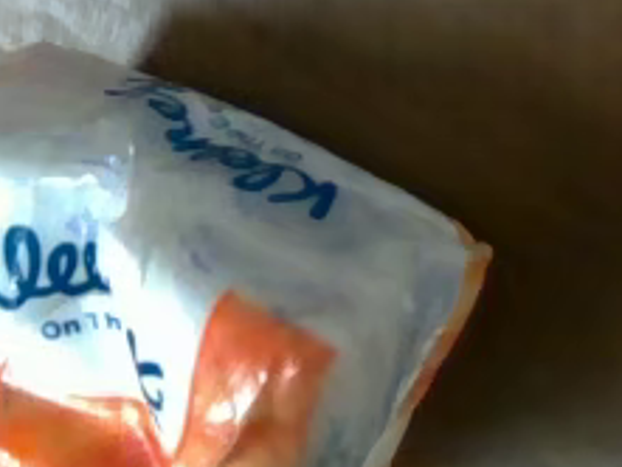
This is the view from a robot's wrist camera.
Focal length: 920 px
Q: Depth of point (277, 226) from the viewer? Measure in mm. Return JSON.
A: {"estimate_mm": 76}
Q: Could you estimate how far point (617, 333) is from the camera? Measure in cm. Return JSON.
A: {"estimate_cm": 8.2}
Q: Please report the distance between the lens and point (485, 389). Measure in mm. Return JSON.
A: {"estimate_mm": 92}
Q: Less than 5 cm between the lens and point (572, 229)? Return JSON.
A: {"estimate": false}
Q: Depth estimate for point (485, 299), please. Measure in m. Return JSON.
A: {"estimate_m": 0.088}
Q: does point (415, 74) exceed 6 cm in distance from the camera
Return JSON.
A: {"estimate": true}
